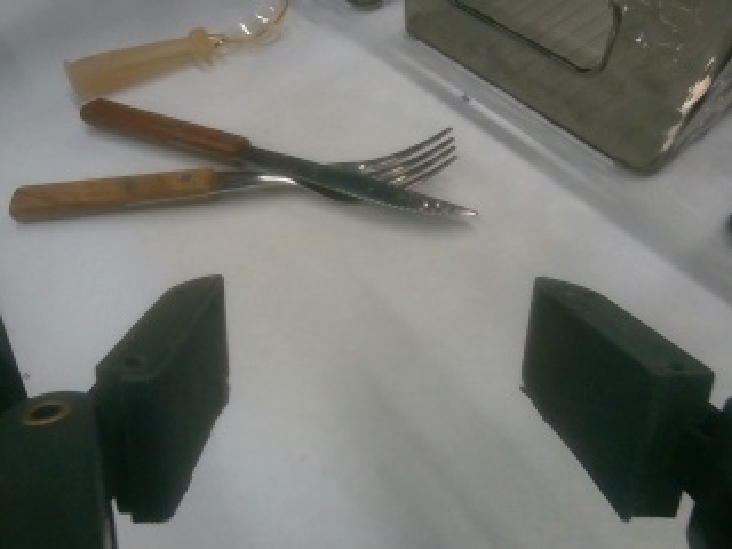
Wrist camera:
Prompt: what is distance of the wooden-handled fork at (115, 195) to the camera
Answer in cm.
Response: 21.3 cm

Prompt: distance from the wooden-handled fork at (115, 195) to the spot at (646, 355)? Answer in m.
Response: 0.211 m

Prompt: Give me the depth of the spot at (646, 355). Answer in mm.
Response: 72 mm

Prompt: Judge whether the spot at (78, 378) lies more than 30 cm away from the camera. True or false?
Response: false

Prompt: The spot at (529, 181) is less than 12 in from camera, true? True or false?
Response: true

